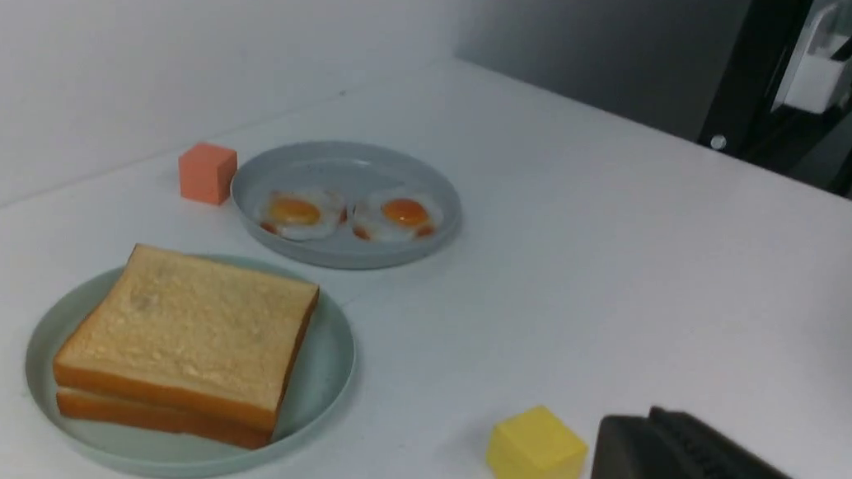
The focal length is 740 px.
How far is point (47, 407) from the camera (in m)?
0.40
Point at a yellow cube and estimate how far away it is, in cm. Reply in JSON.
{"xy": [535, 458], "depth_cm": 36.7}
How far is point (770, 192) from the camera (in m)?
0.71
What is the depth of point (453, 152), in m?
0.73
